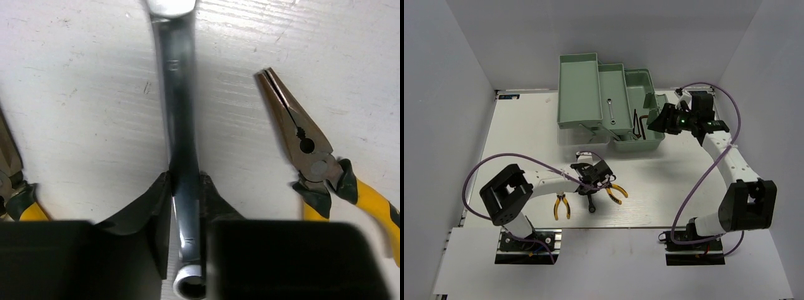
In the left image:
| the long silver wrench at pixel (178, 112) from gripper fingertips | 0.042 metres. |
